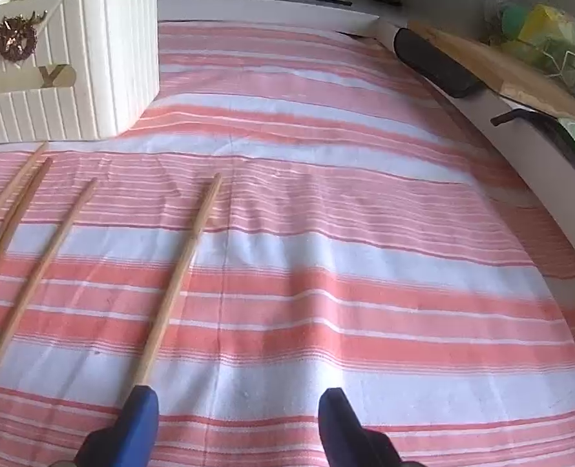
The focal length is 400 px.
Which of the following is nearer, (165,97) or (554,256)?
(554,256)

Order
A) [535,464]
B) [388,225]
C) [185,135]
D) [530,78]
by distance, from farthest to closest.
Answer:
[530,78], [185,135], [388,225], [535,464]

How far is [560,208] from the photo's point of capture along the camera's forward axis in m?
0.268

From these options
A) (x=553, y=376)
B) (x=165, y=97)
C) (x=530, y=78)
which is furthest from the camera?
(x=530, y=78)

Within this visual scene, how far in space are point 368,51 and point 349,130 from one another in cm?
35.9

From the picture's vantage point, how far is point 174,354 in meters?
0.155

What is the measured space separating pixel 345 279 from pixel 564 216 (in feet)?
0.684

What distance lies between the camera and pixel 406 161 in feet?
1.026

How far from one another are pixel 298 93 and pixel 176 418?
1.100ft

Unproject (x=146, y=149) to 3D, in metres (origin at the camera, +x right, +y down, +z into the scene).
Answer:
(-0.102, -0.064, 0.276)

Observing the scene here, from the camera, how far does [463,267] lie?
0.737 feet

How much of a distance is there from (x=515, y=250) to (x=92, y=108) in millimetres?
321

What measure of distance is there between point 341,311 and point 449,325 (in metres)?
0.060

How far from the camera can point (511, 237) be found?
0.846ft

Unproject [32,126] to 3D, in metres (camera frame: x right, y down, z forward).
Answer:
(-0.200, -0.095, 0.265)

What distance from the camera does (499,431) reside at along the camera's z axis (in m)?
0.145

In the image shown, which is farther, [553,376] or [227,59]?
[227,59]

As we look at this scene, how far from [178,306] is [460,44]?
1.679ft

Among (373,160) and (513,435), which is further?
(373,160)

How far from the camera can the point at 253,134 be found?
1.011 feet

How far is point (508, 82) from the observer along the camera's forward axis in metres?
0.347

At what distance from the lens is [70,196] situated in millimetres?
225

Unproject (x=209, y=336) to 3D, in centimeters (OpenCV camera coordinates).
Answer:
(-3.4, 4.4, 16.4)
